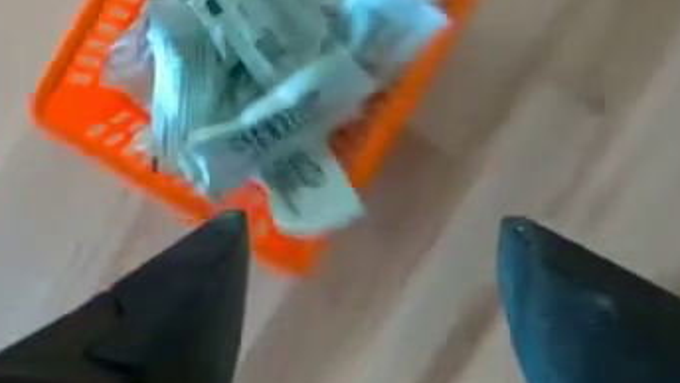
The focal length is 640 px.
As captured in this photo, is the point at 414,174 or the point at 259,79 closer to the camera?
the point at 259,79

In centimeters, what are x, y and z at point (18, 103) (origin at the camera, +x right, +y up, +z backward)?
(-13.6, 3.7, -26.4)

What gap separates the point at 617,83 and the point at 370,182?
0.382 feet

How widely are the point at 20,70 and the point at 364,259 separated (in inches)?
6.57

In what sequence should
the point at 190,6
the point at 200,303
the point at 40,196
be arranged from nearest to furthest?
1. the point at 200,303
2. the point at 190,6
3. the point at 40,196

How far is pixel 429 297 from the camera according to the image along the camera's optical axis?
0.939 feet

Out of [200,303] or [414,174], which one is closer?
[200,303]

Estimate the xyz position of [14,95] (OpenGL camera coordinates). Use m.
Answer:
(-0.137, 0.040, -0.263)

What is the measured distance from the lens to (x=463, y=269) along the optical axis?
0.285 m

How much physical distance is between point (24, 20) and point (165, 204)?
97 mm

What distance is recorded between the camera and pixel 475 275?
0.286 m

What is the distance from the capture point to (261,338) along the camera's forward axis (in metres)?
0.284

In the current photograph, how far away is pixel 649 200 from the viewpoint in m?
0.286

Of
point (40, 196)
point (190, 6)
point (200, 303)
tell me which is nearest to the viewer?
point (200, 303)

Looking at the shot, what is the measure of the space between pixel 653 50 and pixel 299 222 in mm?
175

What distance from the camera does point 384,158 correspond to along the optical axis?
27.7cm

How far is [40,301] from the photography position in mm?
276

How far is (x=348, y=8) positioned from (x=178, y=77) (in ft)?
0.202

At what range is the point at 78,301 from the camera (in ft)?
0.908

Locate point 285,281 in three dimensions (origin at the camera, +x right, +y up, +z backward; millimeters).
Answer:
(-24, -39, -282)

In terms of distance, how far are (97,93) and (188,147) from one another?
1.63 inches

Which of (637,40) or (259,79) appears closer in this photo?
(259,79)

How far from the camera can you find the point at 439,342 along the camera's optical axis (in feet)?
0.948
